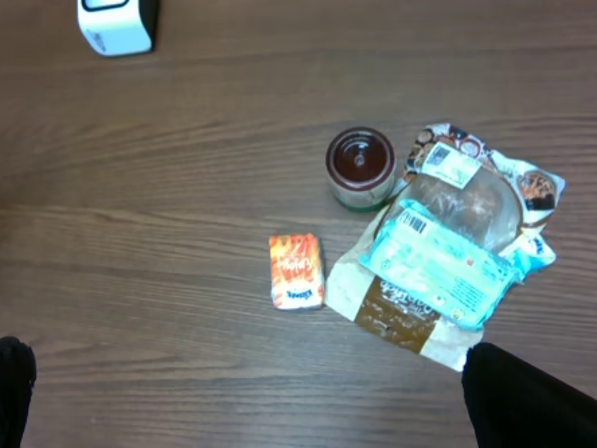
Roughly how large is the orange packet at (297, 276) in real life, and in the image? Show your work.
Actual span ≈ 7.6 cm
Opposite edges: (295, 234), (299, 308)
Apparent span = √((299 − 295)² + (308 − 234)²) = 74 px
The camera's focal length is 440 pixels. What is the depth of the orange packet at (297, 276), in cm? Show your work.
Depth = focal length × actual span ÷ apparent span = 440 × 7.6 ÷ 74 = 45.2 cm
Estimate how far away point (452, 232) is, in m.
0.39
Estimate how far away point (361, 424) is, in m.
0.42
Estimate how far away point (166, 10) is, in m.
0.62
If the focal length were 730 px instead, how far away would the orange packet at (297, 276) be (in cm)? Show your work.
Depth = focal length × actual span ÷ apparent span = 730 × 7.6 ÷ 74 = 75.0 cm
